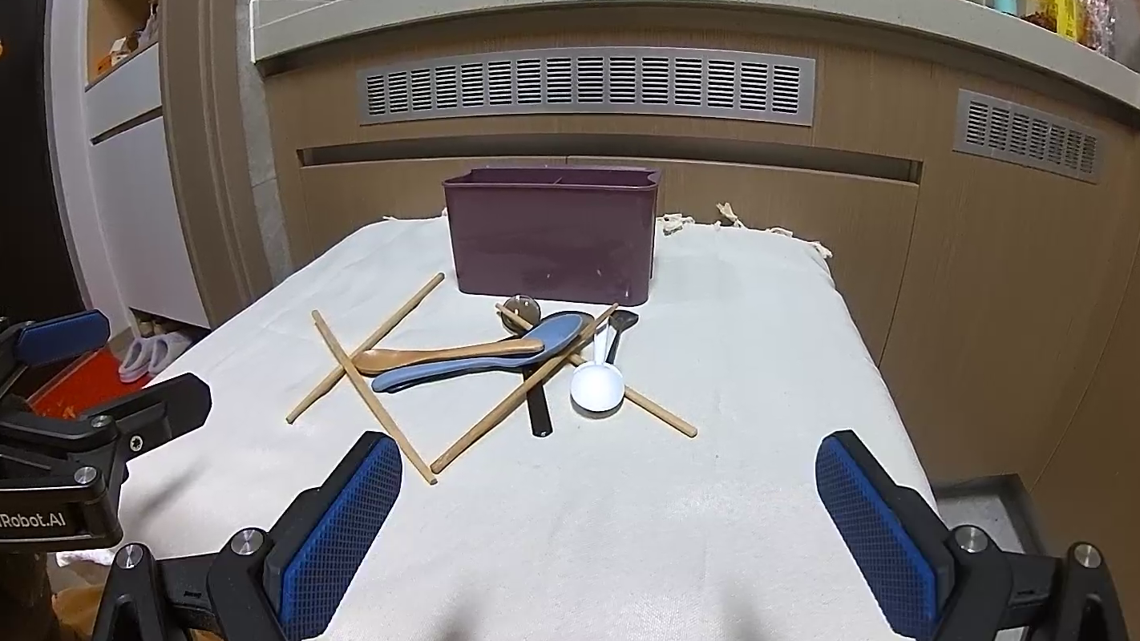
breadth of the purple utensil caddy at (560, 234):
180 millimetres.
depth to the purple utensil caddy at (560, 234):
408 millimetres.
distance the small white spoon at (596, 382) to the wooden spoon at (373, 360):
168 millimetres.
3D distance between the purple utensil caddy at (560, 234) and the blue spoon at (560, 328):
93 millimetres.
